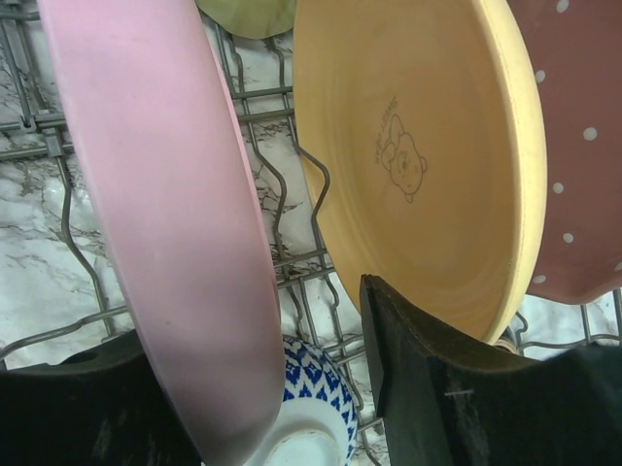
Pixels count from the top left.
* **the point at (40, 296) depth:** 22 cm
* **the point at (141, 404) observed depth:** 7 cm
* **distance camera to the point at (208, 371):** 7 cm
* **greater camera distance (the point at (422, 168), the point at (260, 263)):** the point at (422, 168)
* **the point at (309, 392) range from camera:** 23 cm
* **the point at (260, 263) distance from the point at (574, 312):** 42 cm
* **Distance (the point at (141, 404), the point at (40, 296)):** 20 cm
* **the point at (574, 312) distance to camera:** 39 cm
